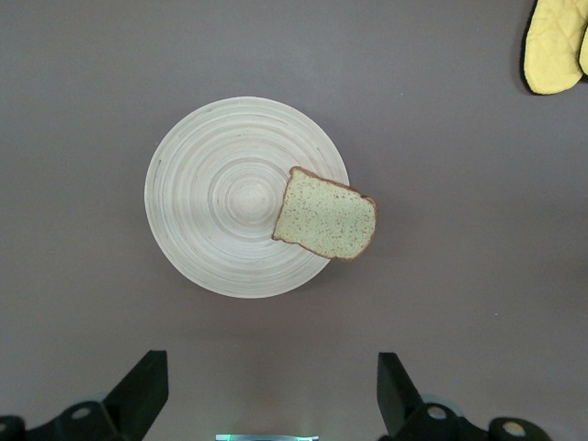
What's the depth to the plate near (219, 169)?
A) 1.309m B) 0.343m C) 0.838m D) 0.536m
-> D) 0.536m
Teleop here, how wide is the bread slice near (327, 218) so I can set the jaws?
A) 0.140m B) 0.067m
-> A) 0.140m
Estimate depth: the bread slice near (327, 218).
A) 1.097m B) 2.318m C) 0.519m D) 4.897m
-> C) 0.519m
